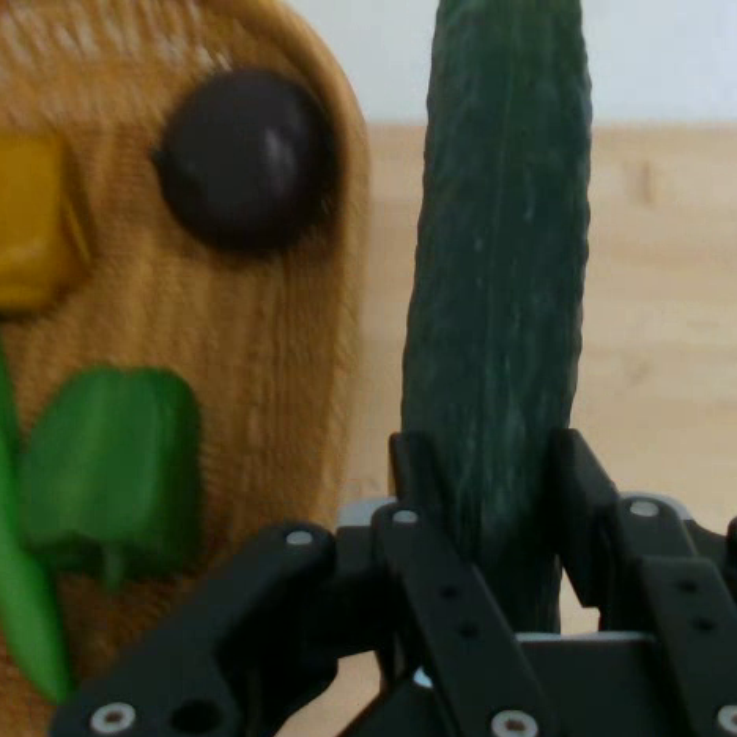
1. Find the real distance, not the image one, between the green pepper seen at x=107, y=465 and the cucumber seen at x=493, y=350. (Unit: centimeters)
20.4
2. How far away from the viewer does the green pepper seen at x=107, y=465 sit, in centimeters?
35.3
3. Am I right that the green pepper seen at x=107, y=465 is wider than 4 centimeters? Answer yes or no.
Yes
